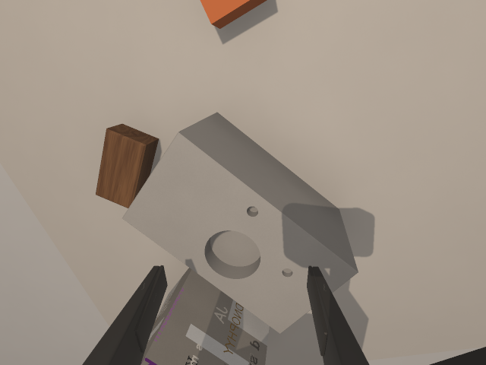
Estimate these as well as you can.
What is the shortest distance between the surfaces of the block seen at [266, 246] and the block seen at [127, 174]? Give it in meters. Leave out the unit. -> 0.018
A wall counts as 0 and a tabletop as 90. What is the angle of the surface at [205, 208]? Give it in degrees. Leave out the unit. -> 90
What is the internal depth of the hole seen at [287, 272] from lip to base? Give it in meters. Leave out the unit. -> 0.003
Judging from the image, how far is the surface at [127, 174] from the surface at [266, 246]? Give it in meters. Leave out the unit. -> 0.120
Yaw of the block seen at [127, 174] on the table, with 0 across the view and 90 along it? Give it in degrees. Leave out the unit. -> 70
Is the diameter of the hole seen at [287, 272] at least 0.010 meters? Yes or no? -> No.
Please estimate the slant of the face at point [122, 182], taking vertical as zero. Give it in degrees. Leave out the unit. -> 90
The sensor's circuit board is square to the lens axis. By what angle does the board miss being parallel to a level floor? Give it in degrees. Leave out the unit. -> 23
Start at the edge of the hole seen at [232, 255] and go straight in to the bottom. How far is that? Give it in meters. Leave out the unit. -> 0.011
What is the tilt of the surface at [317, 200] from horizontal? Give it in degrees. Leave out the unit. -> 90
